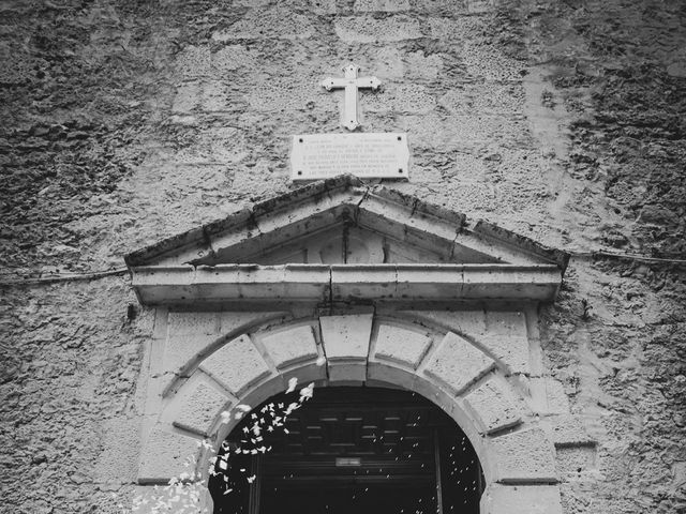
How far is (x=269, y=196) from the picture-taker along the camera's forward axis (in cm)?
468

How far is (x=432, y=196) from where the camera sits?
464cm

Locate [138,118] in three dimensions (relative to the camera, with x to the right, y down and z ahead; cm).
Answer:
(-118, -80, 502)

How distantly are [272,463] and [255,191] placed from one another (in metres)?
1.59

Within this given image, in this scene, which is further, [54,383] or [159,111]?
[159,111]

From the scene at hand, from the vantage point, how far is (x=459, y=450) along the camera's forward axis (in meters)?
4.71

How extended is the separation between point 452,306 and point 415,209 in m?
0.52

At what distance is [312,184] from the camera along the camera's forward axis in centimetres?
434

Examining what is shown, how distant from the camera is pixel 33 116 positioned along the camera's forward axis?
5027mm

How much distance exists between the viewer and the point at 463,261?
4.27 meters

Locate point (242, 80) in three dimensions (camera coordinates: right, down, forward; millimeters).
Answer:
(-593, -1043, 5129)

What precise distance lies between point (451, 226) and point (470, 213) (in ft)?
1.20

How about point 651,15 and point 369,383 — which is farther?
point 651,15

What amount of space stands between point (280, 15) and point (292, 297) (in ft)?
6.85

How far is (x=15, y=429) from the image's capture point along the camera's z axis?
3.94 meters

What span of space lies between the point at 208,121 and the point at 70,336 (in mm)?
1494

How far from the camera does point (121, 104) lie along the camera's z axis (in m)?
5.08

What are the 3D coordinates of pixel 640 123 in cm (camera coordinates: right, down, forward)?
(168, -75, 489)

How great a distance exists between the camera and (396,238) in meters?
4.39

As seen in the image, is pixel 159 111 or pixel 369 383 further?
pixel 159 111

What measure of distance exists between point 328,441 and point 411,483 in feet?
1.91
